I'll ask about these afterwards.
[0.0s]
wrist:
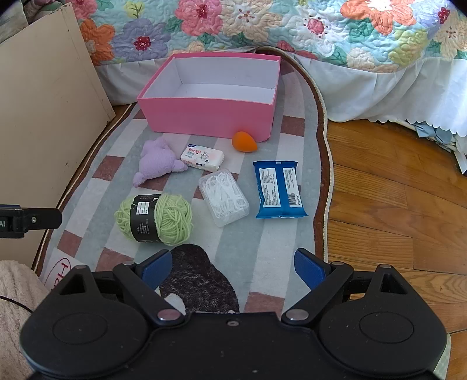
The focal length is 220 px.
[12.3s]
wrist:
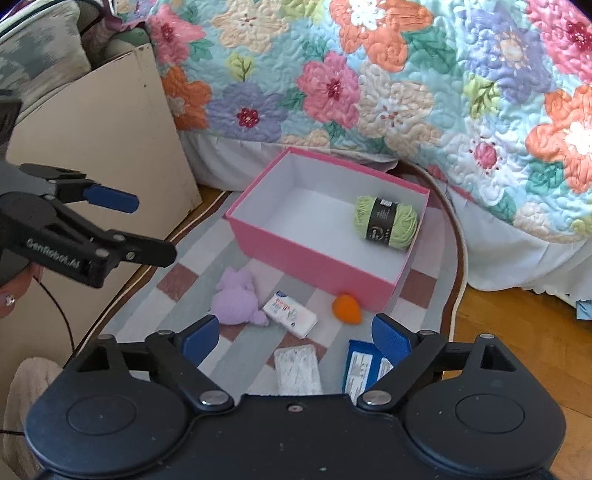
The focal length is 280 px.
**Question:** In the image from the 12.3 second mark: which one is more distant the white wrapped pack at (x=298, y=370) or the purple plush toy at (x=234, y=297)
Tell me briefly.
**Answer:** The purple plush toy sits farther back.

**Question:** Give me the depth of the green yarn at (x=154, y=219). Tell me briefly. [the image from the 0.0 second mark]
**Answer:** Around 290 mm.

